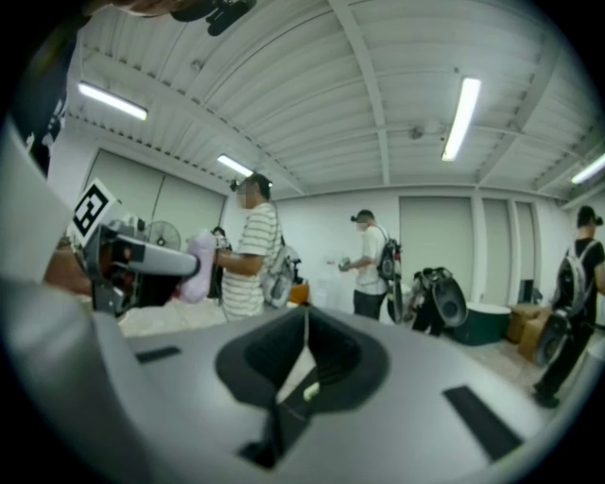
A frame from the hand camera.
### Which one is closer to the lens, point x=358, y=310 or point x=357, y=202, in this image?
Point x=358, y=310 is closer to the camera.

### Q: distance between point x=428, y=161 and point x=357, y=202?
It's about 1.61 m.

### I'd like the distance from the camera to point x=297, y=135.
1.88 m, roughly.

